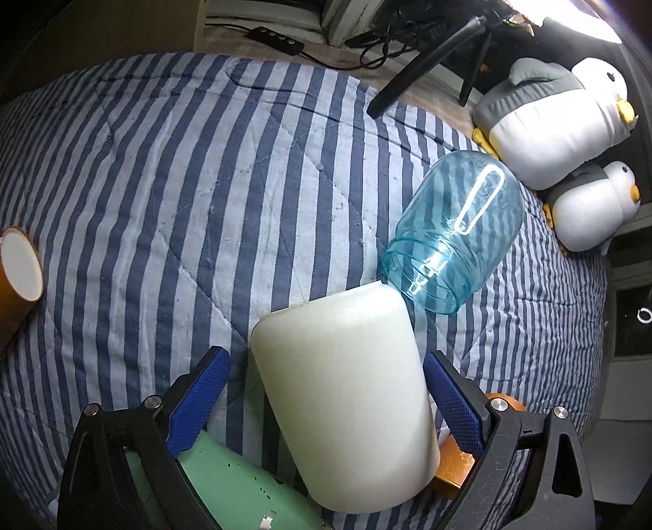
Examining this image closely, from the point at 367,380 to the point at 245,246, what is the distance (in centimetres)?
10.5

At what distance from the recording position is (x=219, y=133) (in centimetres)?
14.9

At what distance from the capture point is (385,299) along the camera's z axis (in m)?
0.101

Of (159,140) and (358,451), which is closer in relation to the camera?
(358,451)

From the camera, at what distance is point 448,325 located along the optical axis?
18.7 cm

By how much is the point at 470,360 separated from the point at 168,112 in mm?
335

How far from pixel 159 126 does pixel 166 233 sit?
0.302 ft

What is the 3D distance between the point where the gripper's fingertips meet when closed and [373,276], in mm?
64

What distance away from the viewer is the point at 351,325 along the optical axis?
92 mm

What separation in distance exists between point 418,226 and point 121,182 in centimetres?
20.1

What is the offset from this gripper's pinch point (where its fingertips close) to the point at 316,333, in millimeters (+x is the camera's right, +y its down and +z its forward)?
(-3, -14, -39)

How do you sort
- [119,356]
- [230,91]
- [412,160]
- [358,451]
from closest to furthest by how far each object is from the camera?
[358,451] → [119,356] → [230,91] → [412,160]

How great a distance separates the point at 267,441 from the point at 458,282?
155mm

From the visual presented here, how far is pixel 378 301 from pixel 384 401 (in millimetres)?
41

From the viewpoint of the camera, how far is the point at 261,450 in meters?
0.131

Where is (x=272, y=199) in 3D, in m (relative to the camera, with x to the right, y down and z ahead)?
(-0.036, -0.051, 0.156)

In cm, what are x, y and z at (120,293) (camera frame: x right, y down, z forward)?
(-12.7, 1.0, 11.5)

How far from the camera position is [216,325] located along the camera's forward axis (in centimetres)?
13.5

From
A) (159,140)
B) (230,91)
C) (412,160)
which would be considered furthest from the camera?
(412,160)

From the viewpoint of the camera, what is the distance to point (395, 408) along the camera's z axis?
89 millimetres

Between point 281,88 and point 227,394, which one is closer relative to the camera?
point 227,394

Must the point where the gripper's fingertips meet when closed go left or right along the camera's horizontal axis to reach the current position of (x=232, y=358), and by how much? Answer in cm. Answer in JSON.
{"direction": "left", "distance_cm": 5.5}

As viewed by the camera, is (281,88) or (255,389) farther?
(281,88)

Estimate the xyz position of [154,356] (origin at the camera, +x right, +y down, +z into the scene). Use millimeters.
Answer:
(-104, 48, 119)

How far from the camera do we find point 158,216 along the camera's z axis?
13.0cm

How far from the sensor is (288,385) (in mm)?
92

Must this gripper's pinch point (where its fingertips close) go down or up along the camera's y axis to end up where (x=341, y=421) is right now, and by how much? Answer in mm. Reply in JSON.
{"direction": "down", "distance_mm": 21}
